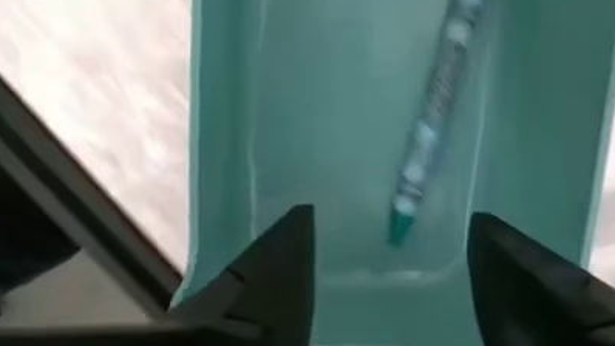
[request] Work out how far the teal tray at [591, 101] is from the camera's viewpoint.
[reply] 5 inches or so.
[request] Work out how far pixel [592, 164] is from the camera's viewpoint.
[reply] 5 inches or so.
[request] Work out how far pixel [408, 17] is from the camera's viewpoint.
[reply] 6 inches or so.
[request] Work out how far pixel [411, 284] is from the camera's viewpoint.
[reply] 7 inches or so.
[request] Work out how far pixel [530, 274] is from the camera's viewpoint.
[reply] 3 inches or so.
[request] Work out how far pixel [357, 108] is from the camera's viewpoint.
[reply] 7 inches or so.
